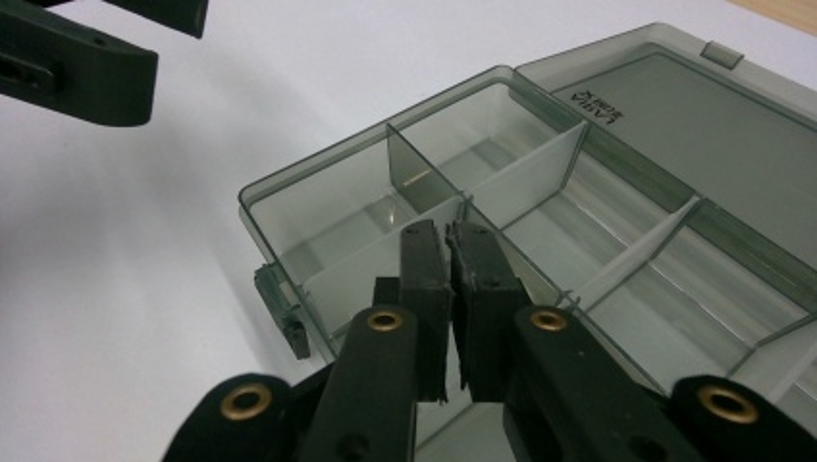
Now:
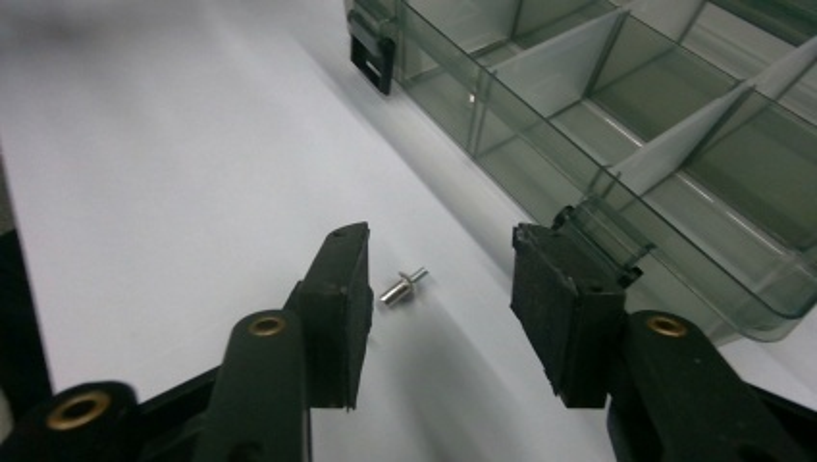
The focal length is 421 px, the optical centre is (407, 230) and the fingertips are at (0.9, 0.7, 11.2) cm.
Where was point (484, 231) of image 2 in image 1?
out of view
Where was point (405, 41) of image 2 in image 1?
[313, 319]
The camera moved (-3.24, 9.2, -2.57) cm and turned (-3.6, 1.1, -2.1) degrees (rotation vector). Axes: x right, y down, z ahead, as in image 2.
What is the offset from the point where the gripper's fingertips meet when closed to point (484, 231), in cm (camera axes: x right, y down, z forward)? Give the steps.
Match in image 1: out of view, so can't triangulate
Depth ~ 14.8 cm
Right of the camera = (x - centre x) * depth / focal length = (484 - 407) * 14.8 / 421 = 2.7 cm
Down from the camera = (y - centre y) * depth / focal length = (231 - 230) * 14.8 / 421 = 0.0 cm
From the fingertips = (right, down, depth) - fingertips = (2.7, 0.0, 14.8) - (0.9, 0.7, 11.2) = (1.8, -0.7, 3.6) cm
Between the fingers? no
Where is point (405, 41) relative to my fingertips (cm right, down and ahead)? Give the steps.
Match in image 1: (313, 319)
Lens distortion: small
Without the rotation = (313, 319) rotated by (3.6, -1.1, 2.1) degrees = (303, 288)
Shift in y = 288 - 41 = 247 px
Pixels from centre = 288 - 230 = 58 px
Depth = (focal length * move down - pixels from centre * move ahead) / shift = (421 * 9.2 - 58 * (-2.57)) / 247 = (3873.2 - (-149.06)) / 247 = 4022.26 / 247 = 16.3 cm
Right of the camera = (x - centre x) * depth / focal length = (405 - 407) * 16.3 / 421 = -0.1 cm
Down from the camera = (y - centre y) * depth / focal length = (41 - 230) * 16.3 / 421 = -7.3 cm
From the fingertips = (right, down, depth) - fingertips = (-0.1, -7.3, 16.3) - (0.9, 0.7, 11.2) = (-1.0, -8.0, 5.1) cm
Between the fingers? no
